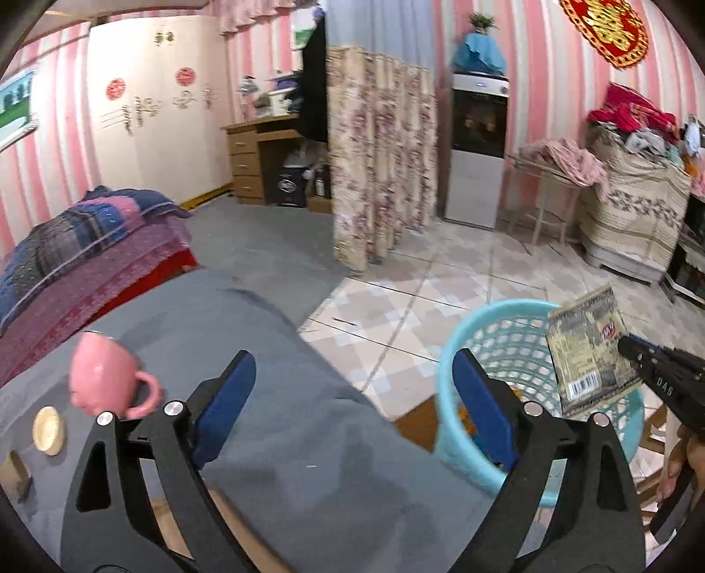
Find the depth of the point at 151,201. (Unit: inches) Approx. 34.6 inches.
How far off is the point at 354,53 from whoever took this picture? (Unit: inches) Approx. 26.5 inches.
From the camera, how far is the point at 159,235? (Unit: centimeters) Approx. 93.2 centimeters.
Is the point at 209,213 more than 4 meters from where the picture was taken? No.
